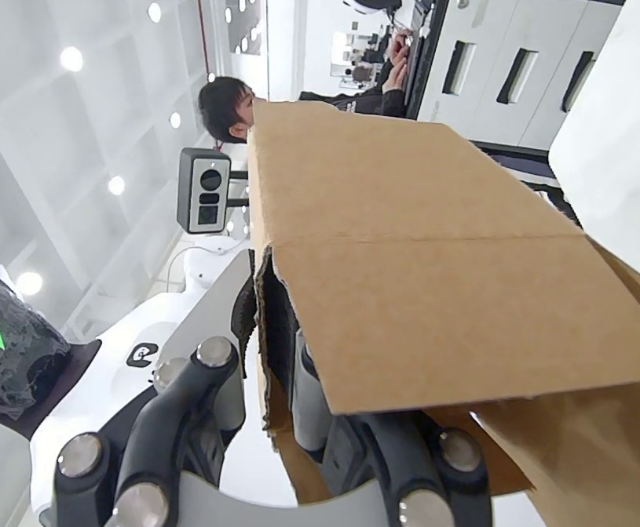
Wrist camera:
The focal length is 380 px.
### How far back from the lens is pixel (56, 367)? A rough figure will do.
About 45 cm

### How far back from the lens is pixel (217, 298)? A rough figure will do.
About 11 cm

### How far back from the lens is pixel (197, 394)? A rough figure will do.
About 7 cm

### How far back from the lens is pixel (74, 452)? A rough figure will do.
About 6 cm

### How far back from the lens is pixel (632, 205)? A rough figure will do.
About 47 cm

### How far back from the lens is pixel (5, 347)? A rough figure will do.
About 41 cm

